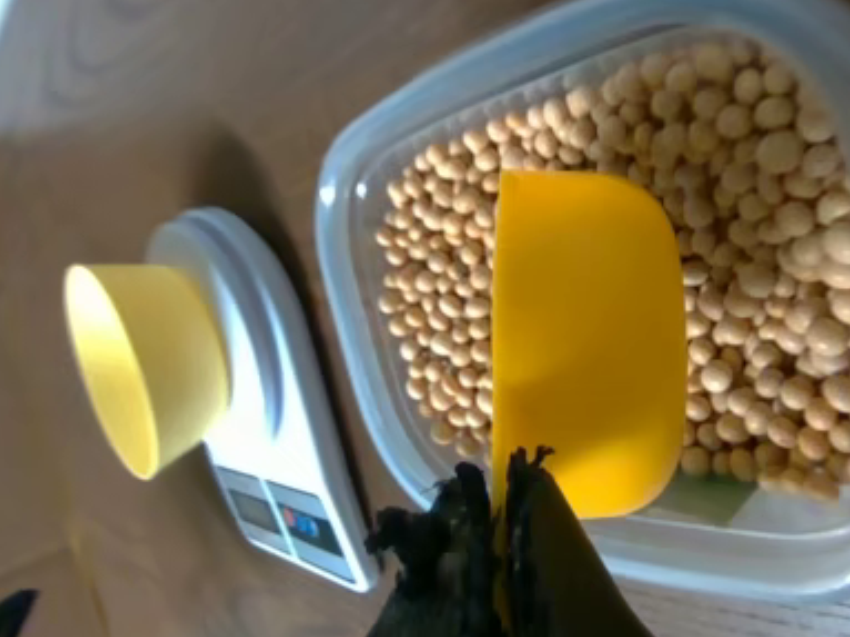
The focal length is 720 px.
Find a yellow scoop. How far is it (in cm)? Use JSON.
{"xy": [589, 311], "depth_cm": 11.6}
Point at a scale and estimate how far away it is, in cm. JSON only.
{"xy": [274, 445], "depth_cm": 39.3}
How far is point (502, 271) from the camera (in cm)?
11.6
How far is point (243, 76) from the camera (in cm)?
37.0
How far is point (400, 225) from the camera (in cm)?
21.4
